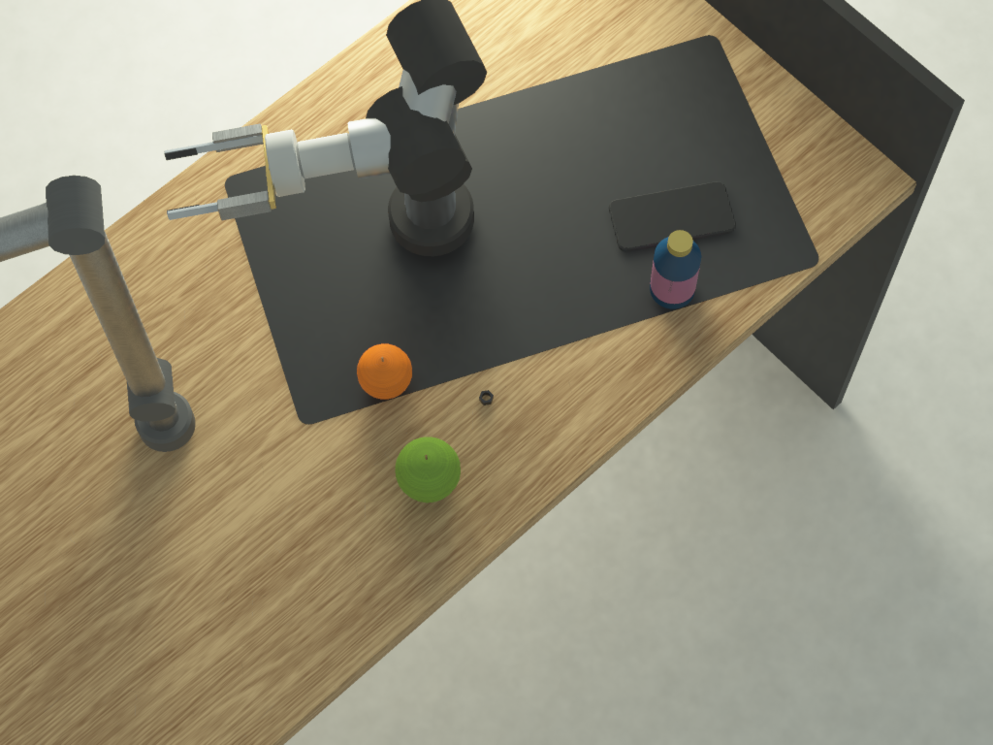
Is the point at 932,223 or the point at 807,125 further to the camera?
the point at 932,223

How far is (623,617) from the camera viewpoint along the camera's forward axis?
9.615 feet

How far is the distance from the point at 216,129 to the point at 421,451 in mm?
1324

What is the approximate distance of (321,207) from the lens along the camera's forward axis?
2.385m

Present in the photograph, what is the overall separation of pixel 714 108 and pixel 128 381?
2.842ft

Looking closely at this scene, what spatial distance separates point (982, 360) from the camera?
310.5 centimetres

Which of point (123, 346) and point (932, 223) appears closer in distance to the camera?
point (123, 346)

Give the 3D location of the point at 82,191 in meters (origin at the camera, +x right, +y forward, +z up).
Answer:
(-0.396, 1.757, 0.173)

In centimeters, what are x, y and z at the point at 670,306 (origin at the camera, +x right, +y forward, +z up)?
(22.0, 231.2, 8.4)

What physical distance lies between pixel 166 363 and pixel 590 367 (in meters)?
0.522

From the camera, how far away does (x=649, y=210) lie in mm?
2367

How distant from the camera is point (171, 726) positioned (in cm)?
211.2

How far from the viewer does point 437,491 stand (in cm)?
216.9

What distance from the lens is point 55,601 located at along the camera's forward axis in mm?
2174

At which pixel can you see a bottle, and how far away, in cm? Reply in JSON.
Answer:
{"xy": [675, 271], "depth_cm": 223.3}

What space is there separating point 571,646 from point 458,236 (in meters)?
0.859

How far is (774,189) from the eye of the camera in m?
2.387

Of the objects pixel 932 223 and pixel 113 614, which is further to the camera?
pixel 932 223
